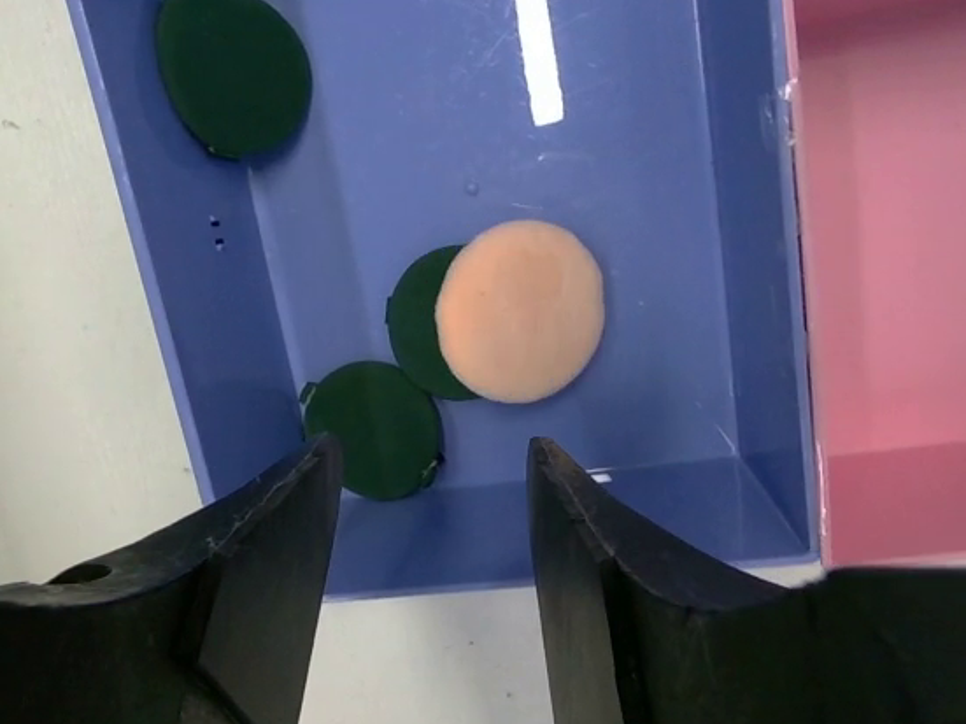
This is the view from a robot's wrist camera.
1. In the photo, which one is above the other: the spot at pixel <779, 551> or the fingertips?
the fingertips
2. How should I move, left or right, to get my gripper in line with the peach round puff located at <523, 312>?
right
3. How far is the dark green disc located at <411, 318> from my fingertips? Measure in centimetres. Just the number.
9.8
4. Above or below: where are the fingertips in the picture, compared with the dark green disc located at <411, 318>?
below
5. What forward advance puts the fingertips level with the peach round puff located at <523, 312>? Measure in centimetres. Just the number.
7.4
